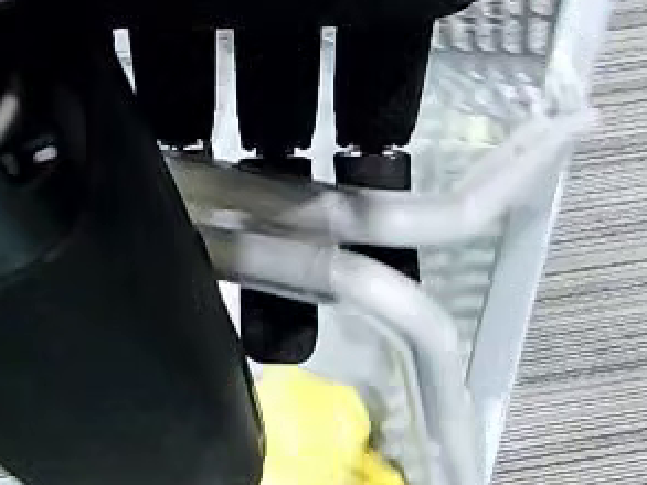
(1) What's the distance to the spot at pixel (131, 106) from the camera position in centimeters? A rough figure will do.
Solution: 7
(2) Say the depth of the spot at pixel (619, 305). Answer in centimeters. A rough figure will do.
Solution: 69
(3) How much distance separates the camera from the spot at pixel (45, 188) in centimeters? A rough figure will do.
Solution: 6
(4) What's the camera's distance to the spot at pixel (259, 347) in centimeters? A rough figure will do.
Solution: 13
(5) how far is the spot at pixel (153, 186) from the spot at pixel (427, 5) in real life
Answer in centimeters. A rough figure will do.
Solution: 3
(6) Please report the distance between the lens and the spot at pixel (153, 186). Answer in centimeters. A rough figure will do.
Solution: 7
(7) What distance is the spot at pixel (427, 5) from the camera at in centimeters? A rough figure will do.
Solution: 7
